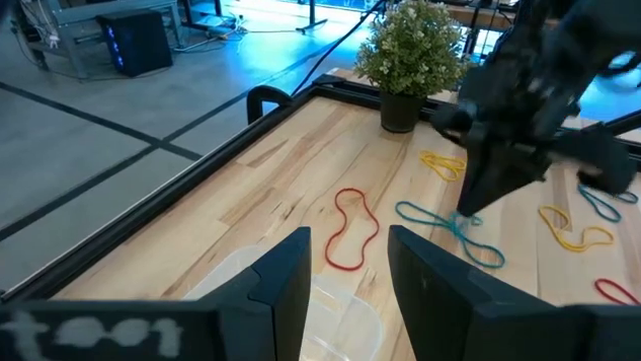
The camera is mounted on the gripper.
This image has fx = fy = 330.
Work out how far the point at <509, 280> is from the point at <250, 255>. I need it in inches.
Approximately 11.6 inches.
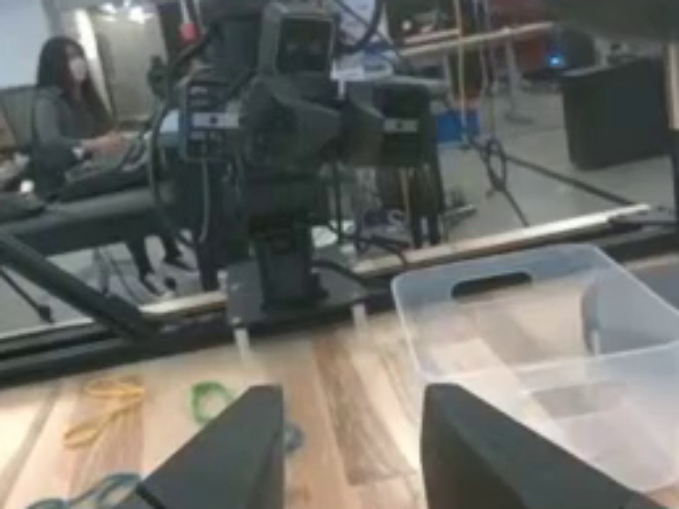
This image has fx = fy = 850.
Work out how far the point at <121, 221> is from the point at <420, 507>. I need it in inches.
Approximately 34.4 inches.
